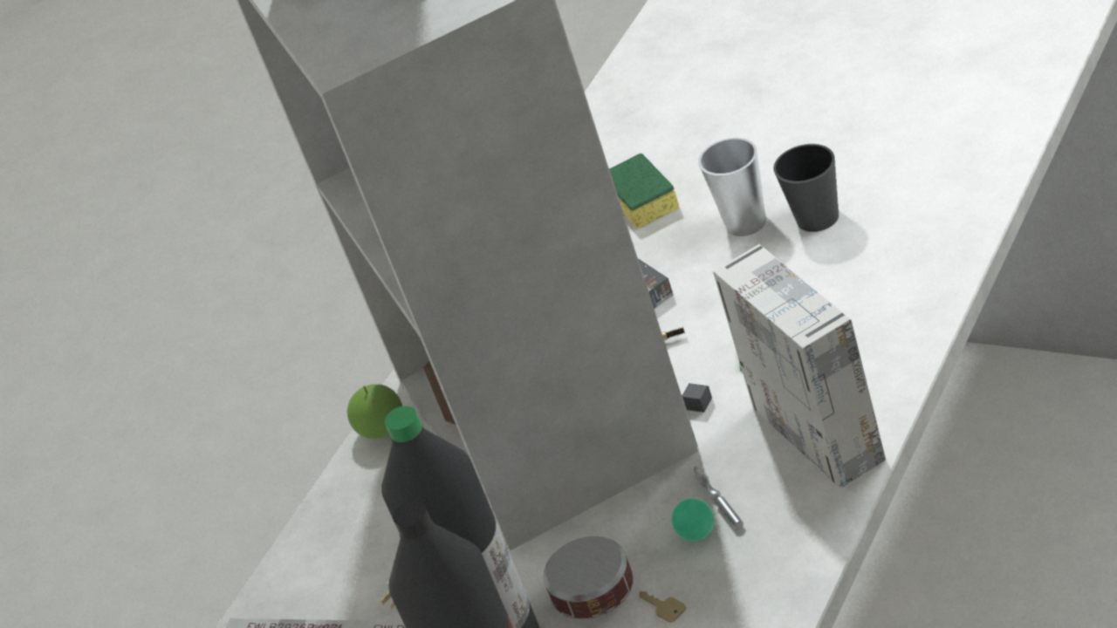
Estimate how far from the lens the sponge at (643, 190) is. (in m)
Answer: 2.66m
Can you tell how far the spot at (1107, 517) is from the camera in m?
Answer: 3.40m
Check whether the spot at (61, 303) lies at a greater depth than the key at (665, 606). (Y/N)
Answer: Y
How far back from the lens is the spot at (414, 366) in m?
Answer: 2.55m
